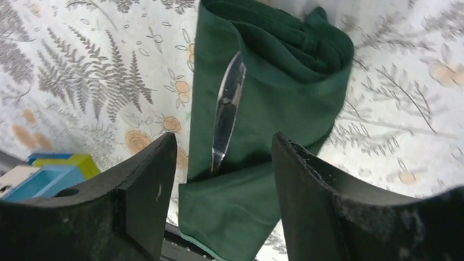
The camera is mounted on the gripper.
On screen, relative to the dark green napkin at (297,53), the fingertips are lower.
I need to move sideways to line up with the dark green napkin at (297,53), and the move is 4 centimetres to the right.
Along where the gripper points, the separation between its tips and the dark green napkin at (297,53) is 5 centimetres.
